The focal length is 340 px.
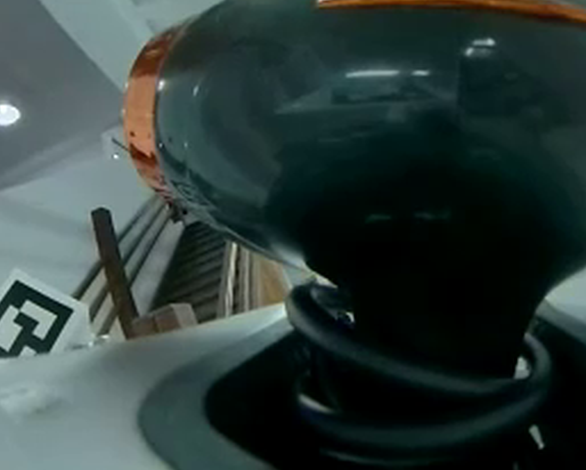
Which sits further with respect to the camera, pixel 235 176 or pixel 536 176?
pixel 235 176

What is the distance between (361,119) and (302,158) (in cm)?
1.7

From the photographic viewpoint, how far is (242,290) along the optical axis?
2198 mm

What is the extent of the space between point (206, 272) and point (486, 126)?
12.408 feet

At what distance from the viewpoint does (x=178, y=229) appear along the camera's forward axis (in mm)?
4831

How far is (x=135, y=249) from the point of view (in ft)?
12.394

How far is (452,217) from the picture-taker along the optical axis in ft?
0.233

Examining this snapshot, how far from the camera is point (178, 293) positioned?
358.9cm

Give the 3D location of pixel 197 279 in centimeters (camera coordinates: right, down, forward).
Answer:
(-93.3, 44.2, 365.5)

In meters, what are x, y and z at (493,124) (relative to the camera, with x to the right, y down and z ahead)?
(0.037, -0.020, 0.054)

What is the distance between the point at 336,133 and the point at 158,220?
4778 mm

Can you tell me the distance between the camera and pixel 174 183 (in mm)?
108

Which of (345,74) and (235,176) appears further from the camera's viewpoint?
(235,176)

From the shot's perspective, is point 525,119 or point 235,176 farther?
point 235,176

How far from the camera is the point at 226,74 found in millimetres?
76

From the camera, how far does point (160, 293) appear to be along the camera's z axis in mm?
3687

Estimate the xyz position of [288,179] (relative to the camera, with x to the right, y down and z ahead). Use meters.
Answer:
(-0.001, -0.012, 0.080)

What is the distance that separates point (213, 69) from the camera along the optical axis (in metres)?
0.078
